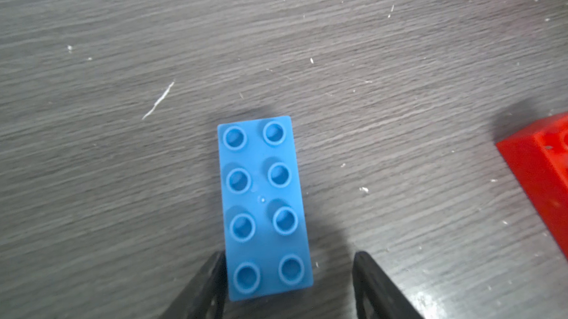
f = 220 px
What's the blue brick's width?
a: 0.065 m
b: 0.302 m
c: 0.030 m
d: 0.140 m
Answer: c
